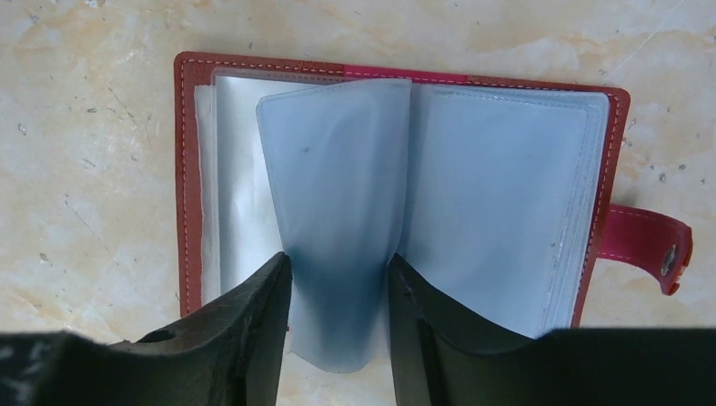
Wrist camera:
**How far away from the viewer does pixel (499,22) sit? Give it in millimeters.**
137

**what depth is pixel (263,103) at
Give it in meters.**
0.13

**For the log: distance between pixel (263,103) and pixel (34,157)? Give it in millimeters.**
96

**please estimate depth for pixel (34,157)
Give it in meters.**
0.15

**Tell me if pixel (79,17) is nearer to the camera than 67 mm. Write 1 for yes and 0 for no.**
0

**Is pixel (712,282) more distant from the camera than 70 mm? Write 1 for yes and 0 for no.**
1

